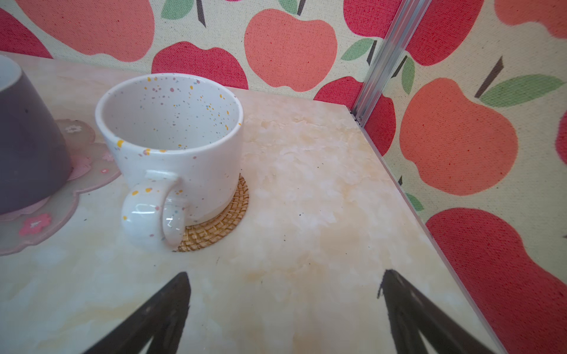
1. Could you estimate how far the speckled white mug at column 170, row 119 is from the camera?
The camera depth at the speckled white mug at column 170, row 119 is 18.2cm.
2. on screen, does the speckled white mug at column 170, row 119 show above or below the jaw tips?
The speckled white mug at column 170, row 119 appears above the jaw tips in the photo.
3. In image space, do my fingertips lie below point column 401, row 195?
Yes.
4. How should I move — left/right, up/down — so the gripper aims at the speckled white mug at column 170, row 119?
To line the gripper up with the speckled white mug at column 170, row 119, it should move 10.6cm left and 4.6cm up.
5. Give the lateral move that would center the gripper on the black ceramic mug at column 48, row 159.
Laterally, the black ceramic mug at column 48, row 159 lies away from the gripper tips by 19.8cm left.
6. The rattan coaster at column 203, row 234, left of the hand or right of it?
To center on the rattan coaster at column 203, row 234, the arm must translate left.
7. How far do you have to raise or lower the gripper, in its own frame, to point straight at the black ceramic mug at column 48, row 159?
Seen from the wrist camera, the black ceramic mug at column 48, row 159 sits off the gripper axis vertically, at 2.2cm up.
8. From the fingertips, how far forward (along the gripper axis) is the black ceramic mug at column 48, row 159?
The remaining forward travel before the fingers are even with the black ceramic mug at column 48, row 159 is 8.8cm.
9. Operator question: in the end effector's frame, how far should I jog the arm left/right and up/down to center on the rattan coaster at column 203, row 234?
To line the gripper up with the rattan coaster at column 203, row 234 in its own frame, it should move 7.5cm left and 4.1cm down.
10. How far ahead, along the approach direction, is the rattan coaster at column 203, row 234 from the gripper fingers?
Moving straight along its axis, the tool tip reaches the level of the rattan coaster at column 203, row 234 after 7.5cm.
